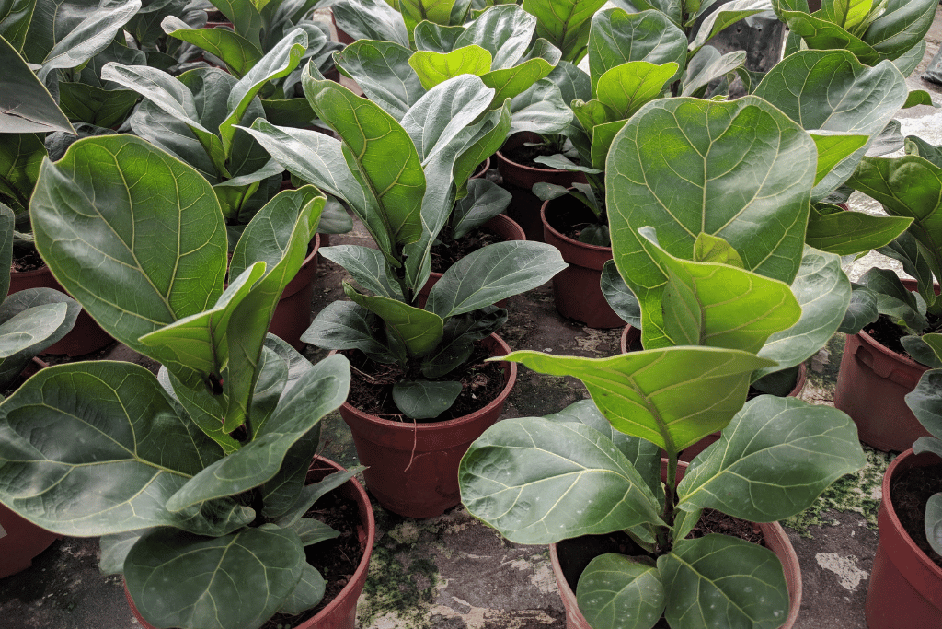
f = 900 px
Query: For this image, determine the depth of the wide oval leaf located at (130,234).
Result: 0.561 m.
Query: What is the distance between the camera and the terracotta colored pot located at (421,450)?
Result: 0.832 m.
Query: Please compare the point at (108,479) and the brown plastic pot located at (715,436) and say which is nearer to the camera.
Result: The point at (108,479).
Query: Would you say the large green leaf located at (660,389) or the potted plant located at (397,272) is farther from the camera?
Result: The potted plant.
